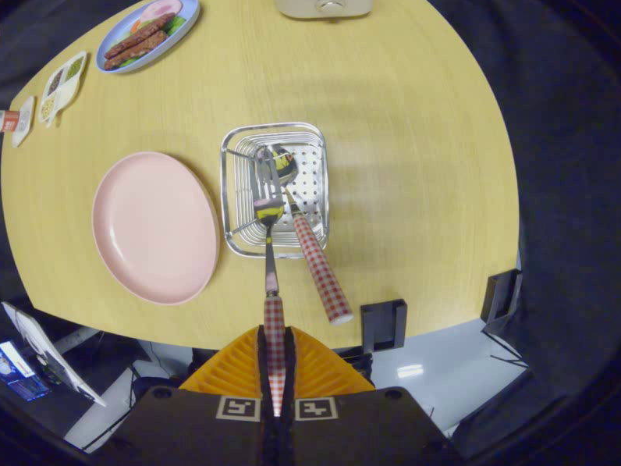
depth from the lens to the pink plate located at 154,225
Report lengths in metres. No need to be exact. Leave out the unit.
0.27

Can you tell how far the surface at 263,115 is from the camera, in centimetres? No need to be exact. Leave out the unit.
24

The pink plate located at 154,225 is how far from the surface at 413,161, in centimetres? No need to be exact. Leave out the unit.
32

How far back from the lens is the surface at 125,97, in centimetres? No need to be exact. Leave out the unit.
23

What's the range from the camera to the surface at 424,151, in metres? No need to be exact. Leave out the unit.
0.25

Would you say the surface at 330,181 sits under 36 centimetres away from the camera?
Yes

